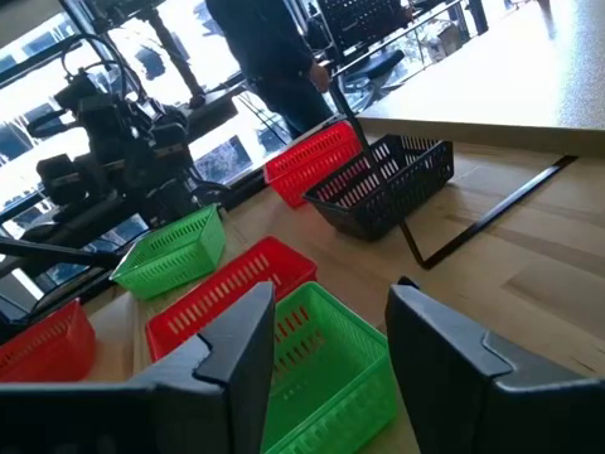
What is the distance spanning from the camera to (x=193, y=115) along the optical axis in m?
1.070

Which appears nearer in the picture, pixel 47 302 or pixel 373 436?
pixel 373 436

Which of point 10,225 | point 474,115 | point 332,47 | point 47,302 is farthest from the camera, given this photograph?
point 10,225

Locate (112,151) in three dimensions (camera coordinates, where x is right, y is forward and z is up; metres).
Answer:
(-0.254, 0.538, 0.100)

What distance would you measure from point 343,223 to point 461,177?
0.478ft

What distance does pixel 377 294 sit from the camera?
0.365 meters

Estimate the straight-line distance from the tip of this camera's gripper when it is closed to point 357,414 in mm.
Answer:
154

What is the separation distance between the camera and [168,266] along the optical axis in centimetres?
54.8

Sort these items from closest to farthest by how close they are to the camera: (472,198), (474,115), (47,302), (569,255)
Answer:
(474,115) < (569,255) < (472,198) < (47,302)

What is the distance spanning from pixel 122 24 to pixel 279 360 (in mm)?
1234

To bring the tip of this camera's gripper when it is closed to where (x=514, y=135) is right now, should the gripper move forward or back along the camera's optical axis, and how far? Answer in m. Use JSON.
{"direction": "forward", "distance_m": 0.074}

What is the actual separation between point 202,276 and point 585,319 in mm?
439

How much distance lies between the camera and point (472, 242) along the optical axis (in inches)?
14.45

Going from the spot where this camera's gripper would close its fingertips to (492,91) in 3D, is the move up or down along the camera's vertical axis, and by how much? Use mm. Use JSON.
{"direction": "up", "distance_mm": 94}

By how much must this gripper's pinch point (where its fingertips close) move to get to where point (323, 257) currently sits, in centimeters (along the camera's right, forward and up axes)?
(1.5, 35.0, -1.6)

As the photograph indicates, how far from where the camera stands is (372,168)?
51.6 cm

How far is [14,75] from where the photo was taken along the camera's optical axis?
2858 mm

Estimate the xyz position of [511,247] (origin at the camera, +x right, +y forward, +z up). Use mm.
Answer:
(172, 339, -17)

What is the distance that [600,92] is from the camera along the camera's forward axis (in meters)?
0.169

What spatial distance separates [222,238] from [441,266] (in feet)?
1.171

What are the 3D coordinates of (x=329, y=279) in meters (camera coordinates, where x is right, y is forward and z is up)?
(0.027, 0.419, -0.054)

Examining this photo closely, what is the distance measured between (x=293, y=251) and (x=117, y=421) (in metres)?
0.343

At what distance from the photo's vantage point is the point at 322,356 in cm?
32.9

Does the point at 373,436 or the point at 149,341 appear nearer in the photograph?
the point at 373,436

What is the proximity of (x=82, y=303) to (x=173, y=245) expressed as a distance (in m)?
0.210

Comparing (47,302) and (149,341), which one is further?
(47,302)

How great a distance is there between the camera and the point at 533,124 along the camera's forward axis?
0.566ft
